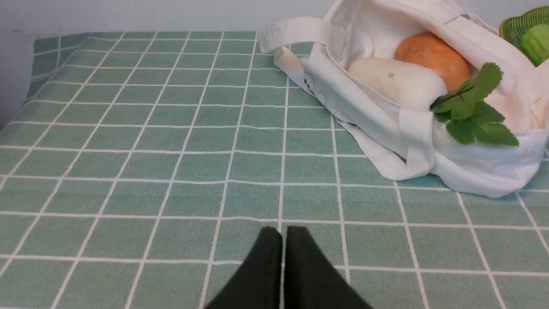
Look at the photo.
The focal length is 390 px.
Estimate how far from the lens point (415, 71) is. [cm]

Approx. 33.0 centimetres.

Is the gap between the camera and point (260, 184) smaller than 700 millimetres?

Yes.

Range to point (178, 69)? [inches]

Approx. 18.0 inches.

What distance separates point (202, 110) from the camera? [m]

Approx. 0.398 metres.

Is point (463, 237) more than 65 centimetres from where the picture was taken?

No.

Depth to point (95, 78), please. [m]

Approx. 0.439 metres.

